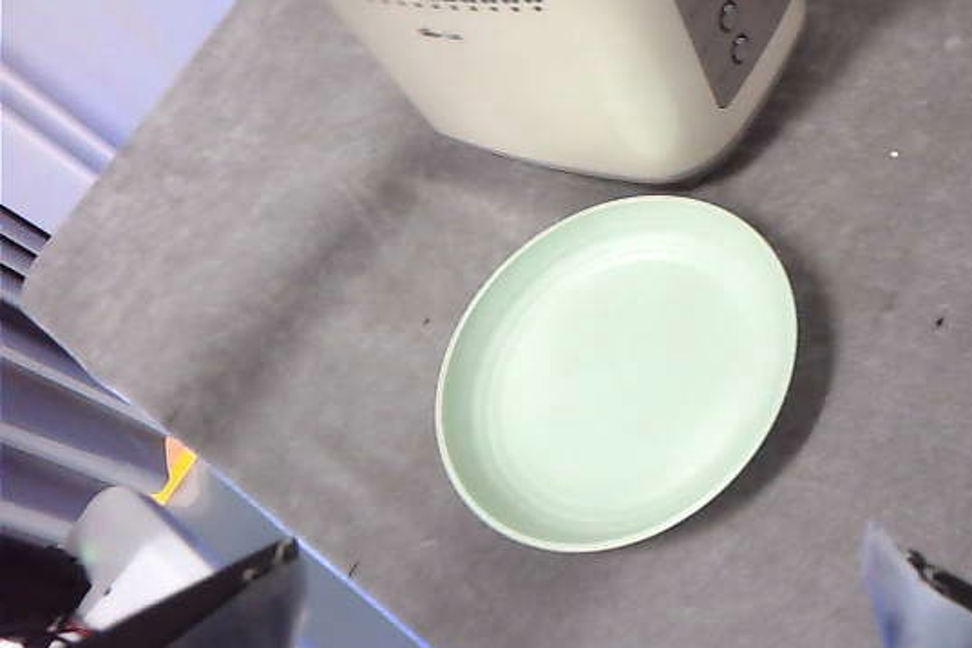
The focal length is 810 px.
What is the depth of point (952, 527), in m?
0.335
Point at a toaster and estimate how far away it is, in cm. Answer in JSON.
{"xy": [621, 75], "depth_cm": 38.6}
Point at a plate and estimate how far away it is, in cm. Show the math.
Pixel: (618, 364)
Opposite edges: (475, 513), (755, 233)
Apparent size = √((755 - 475)² + (513 - 233)²) = 396 px
Actual size ≈ 20.0 cm
Distance = focal length · actual size / apparent size = 810 · 20.0 / 396 = 40.9 cm
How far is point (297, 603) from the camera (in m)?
0.124
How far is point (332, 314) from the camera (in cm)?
55.8
